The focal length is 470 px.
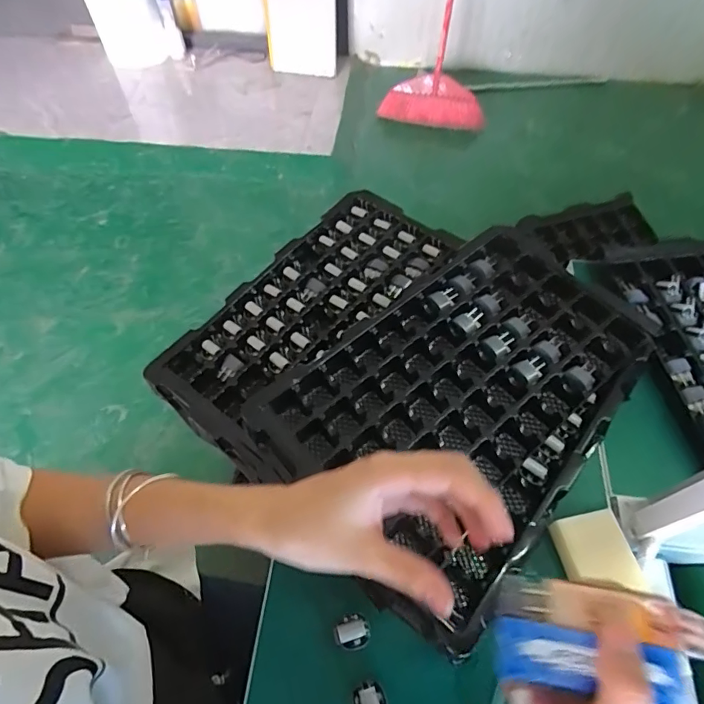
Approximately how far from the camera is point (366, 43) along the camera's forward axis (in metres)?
2.287

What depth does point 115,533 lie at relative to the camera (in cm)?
32.9

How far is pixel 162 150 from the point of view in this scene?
195.5 centimetres

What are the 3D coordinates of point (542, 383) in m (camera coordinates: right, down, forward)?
(0.175, 0.029, 0.435)

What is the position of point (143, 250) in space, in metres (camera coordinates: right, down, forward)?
(-0.746, -0.362, 1.691)

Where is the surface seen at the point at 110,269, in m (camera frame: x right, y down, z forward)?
(-0.850, -0.290, 1.662)

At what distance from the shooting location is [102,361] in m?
1.434

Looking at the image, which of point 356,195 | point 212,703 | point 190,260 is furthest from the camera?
point 190,260

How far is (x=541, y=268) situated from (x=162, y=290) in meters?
1.366

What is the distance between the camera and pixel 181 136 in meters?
2.171

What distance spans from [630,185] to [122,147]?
2.136 metres

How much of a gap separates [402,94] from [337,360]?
1920 mm

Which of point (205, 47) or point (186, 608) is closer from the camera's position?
point (186, 608)

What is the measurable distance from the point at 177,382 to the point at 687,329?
0.539m

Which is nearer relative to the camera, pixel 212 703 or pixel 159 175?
pixel 212 703

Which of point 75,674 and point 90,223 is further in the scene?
point 90,223

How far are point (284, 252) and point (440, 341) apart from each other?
8.57 inches

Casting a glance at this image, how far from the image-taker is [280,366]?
0.495 metres

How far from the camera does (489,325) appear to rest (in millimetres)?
471

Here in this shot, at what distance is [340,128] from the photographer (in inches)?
81.46

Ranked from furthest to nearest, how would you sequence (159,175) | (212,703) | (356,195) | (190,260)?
(159,175) > (190,260) > (356,195) > (212,703)

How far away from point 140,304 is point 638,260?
146.7 cm

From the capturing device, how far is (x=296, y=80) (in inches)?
84.50
